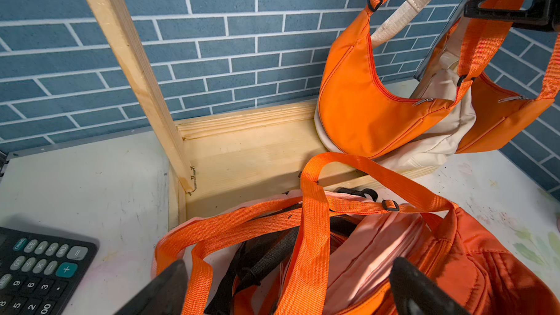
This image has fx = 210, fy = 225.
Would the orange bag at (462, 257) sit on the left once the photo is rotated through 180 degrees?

yes

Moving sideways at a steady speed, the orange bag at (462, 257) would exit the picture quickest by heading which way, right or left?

right

